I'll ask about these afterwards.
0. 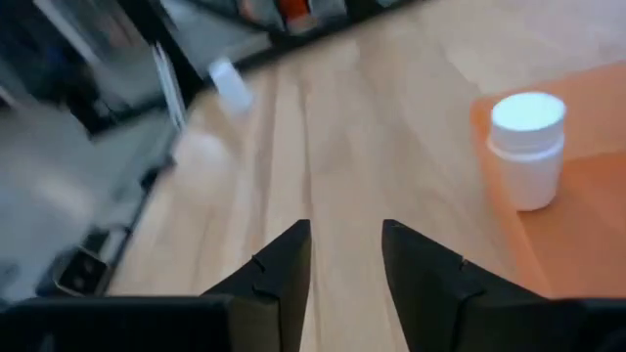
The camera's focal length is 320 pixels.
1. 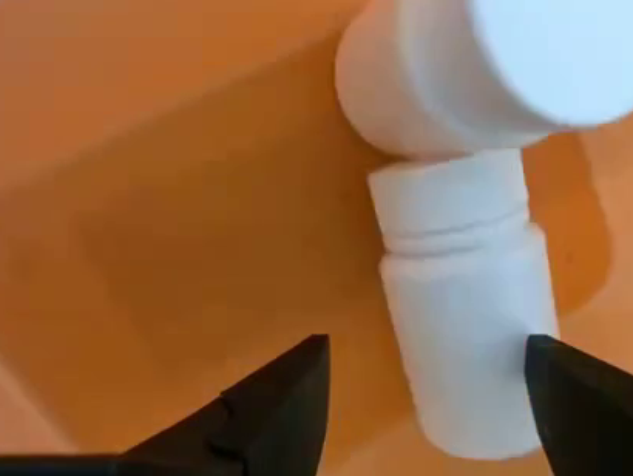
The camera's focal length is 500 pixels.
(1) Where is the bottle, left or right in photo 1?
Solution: Right.
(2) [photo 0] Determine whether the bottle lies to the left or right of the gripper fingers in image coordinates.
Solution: Right.
